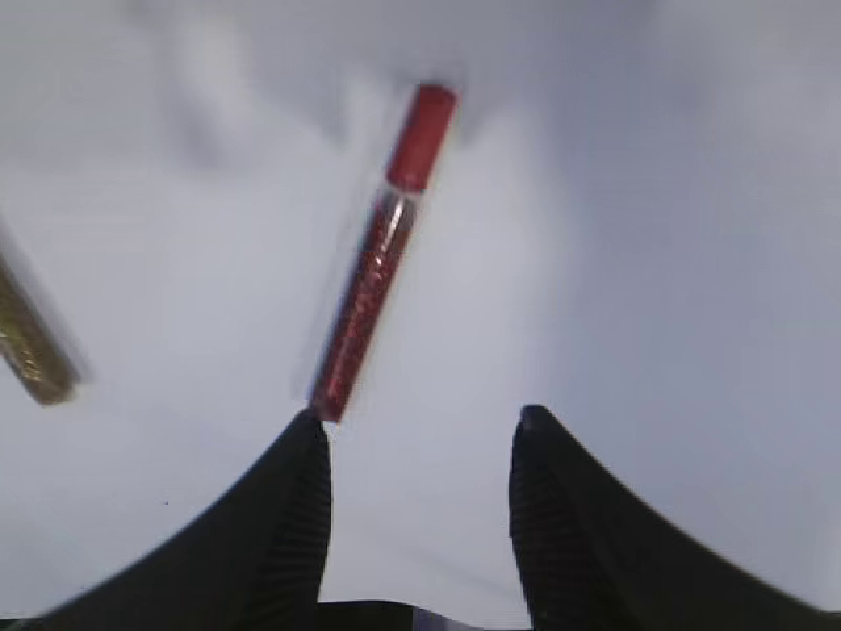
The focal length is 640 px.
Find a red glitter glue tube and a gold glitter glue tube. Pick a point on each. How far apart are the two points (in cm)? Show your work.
Red glitter glue tube: pixel (389, 224), depth ~ 21.0 cm
Gold glitter glue tube: pixel (30, 351), depth ~ 23.0 cm
Difference across the image ~ 13.5 cm
Depth difference = 23.0 - 21.0 = 2.0 cm
Total distance = sqrt(difference across the image**2 + depth difference**2) = sqrt(13.5**2 + 2.0**2) = 13.6 cm
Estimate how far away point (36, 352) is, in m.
0.232
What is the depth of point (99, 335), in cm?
23.9
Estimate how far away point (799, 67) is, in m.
0.200
